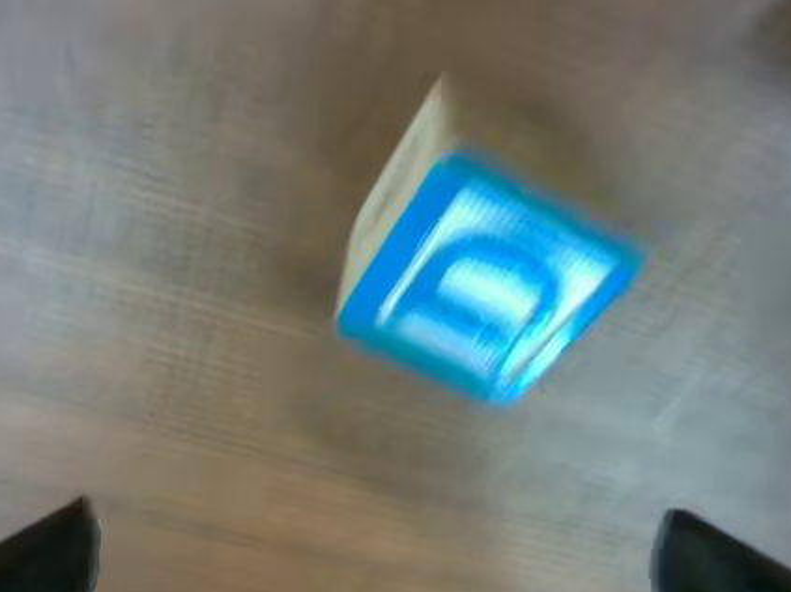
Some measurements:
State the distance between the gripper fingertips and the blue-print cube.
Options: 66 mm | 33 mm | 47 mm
47 mm
